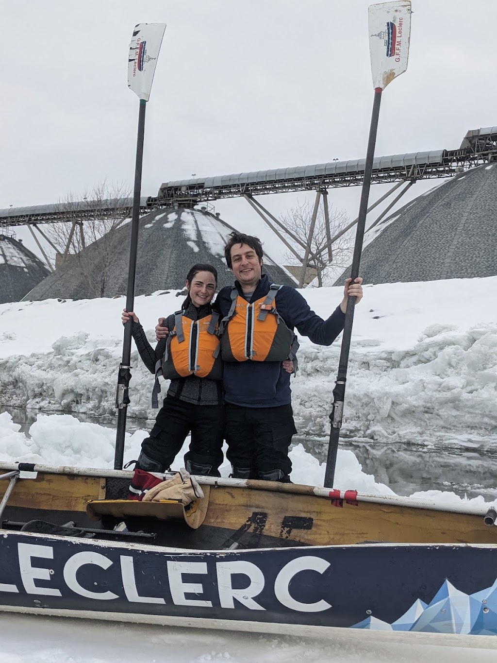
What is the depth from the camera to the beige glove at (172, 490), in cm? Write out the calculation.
Opposite edges: (141, 501), (188, 472)
Real span across the line of sight ≈ 32.4 cm
Span in the image = √((188 − 141)² + (501 − 472)²) = 55 px
Focal length ≈ 560 px
Distance = focal length × real span ÷ span in the image = 560 × 32.4 ÷ 55 = 329.9 cm
